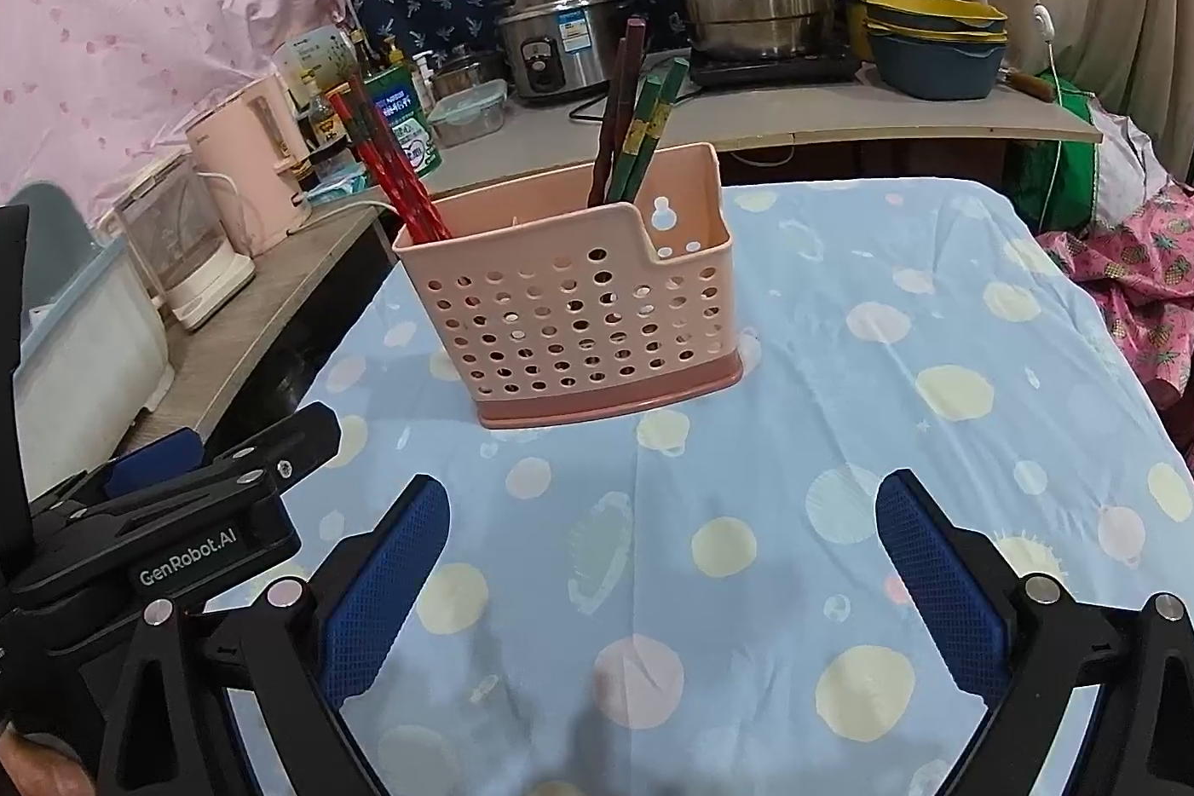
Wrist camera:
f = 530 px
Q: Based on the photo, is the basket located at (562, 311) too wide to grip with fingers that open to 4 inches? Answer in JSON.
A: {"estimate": true}
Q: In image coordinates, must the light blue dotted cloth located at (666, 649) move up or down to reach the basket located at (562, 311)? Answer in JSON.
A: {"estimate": "up"}
